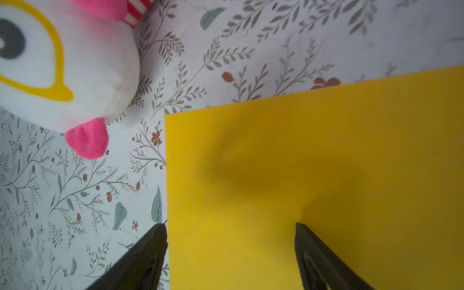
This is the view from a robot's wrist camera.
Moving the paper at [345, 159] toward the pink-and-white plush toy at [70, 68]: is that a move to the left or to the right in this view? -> Left
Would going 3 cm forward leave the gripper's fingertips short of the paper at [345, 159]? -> No
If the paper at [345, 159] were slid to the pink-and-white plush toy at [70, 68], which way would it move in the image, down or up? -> Up
